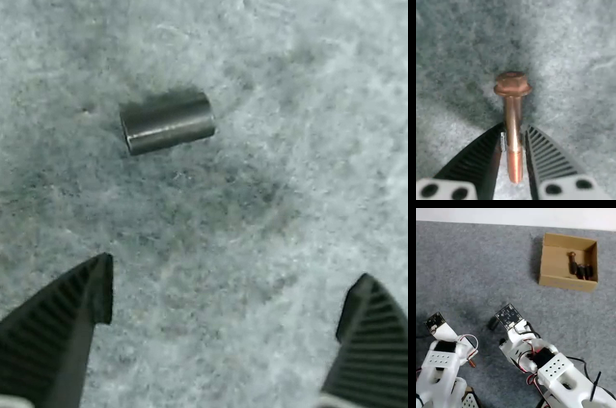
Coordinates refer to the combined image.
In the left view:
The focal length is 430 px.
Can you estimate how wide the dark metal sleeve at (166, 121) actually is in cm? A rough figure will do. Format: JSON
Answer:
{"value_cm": 3}
